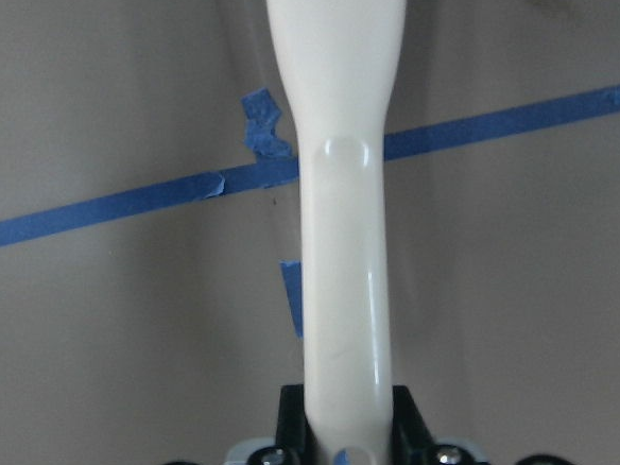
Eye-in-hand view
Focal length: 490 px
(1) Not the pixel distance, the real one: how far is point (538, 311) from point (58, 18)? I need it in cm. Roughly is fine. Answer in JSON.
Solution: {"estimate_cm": 22}
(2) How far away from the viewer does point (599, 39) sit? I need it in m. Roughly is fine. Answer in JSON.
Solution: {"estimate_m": 0.18}
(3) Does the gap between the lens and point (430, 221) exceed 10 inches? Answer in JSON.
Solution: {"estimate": false}
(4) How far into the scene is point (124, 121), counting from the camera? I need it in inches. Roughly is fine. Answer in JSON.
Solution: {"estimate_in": 8}
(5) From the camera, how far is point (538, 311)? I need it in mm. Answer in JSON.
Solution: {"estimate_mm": 207}
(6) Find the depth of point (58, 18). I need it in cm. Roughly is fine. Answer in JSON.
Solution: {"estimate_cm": 18}
